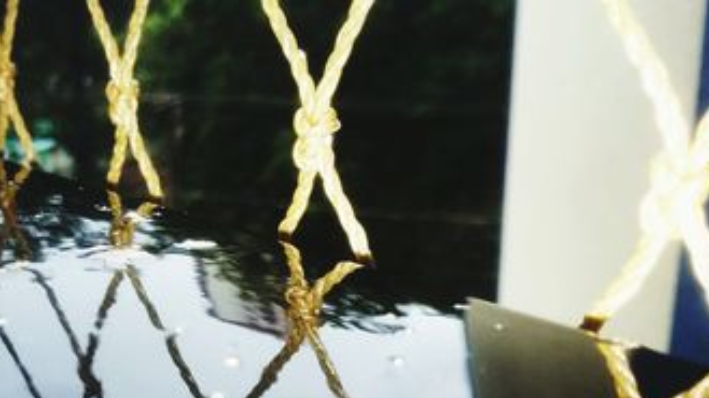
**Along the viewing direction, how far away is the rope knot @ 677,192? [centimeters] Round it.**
25 cm.

